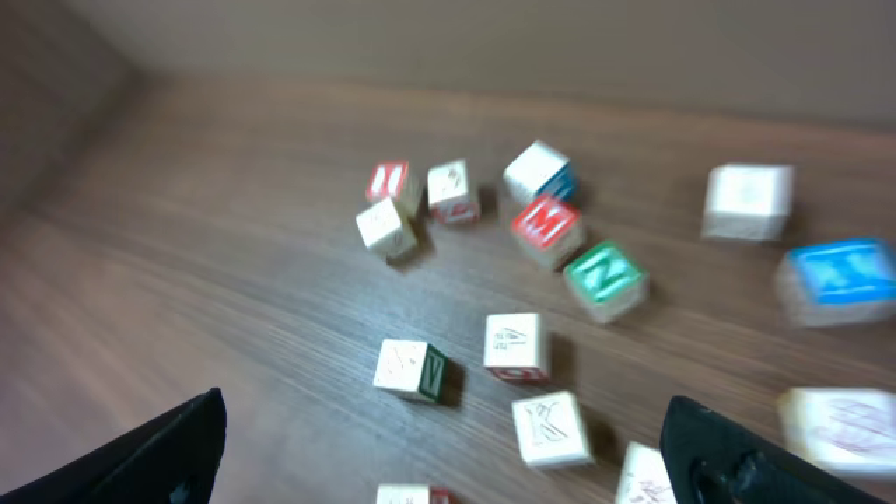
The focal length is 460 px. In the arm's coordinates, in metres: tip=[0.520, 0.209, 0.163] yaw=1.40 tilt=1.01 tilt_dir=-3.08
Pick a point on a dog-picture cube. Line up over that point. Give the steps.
Dog-picture cube: at (409, 377)
Going straight down, the gripper lands at: (556, 479)
Gap right in the picture ≈ -0.073 m
Gap up in the picture ≈ 0.051 m
Picture right, in the arm's axes = (cos(yaw), sin(yaw)) = (cos(1.40), sin(1.40)) = (0.170, 0.985)
Picture up, in the arm's axes = (-sin(yaw), cos(yaw)) = (-0.985, 0.170)
Move = gap right × picture right + gap up × picture up = -0.073 × (0.170, 0.985) + 0.051 × (-0.985, 0.170) = (-0.063, -0.063) m
Target = tip + move = (0.520, 0.209) + (-0.063, -0.063) = (0.457, 0.146) m
Length of the move = √((-0.063)² + (-0.063)²) = 0.089 m
Lined up before the move (within 0.02 m)? 0.089 ≥ 0.02, so no
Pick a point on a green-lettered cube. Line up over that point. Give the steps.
Green-lettered cube: at (605, 277)
Going straight down, the gripper lands at: (556, 479)
Gap right in the picture ≈ 0.042 m
Gap up in the picture ≈ 0.093 m
Picture right, in the arm's axes = (cos(yaw), sin(yaw)) = (cos(1.40), sin(1.40)) = (0.170, 0.985)
Picture up, in the arm's axes = (-sin(yaw), cos(yaw)) = (-0.985, 0.170)
Move = gap right × picture right + gap up × picture up = 0.042 × (0.170, 0.985) + 0.093 × (-0.985, 0.170) = (-0.084, 0.057) m
Target = tip + move = (0.520, 0.209) + (-0.084, 0.057) = (0.436, 0.266) m
Length of the move = √((-0.084)² + 0.057²) = 0.102 m
Lined up before the move (within 0.02 m)? 0.102 ≥ 0.02, so no
